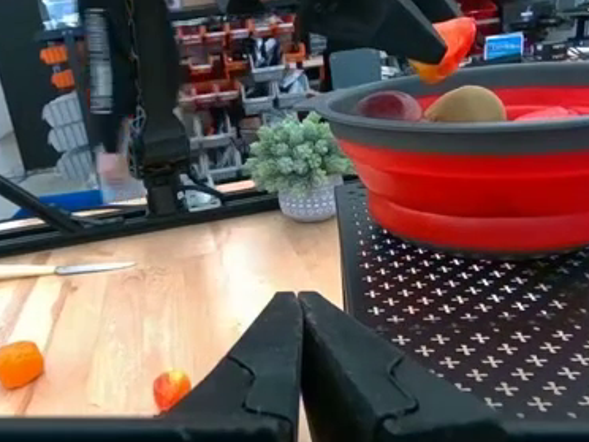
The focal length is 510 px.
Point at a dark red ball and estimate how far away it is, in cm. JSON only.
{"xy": [388, 105], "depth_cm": 29.4}
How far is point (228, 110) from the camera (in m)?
2.364
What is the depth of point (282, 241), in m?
0.678
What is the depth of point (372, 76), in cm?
231.0
